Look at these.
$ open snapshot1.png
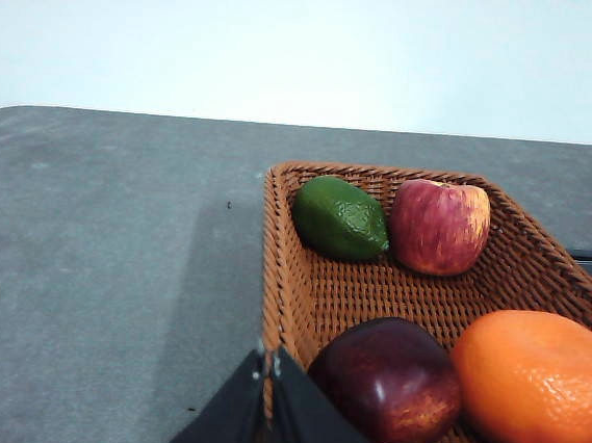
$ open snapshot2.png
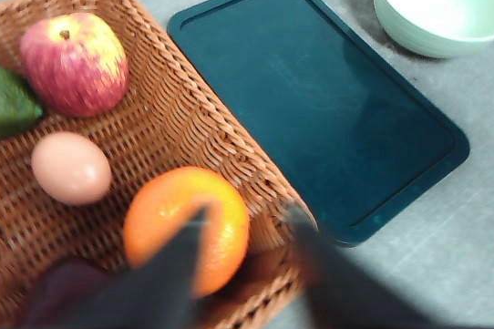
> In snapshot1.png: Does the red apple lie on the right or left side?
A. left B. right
B.
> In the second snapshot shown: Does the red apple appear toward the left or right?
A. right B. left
B.
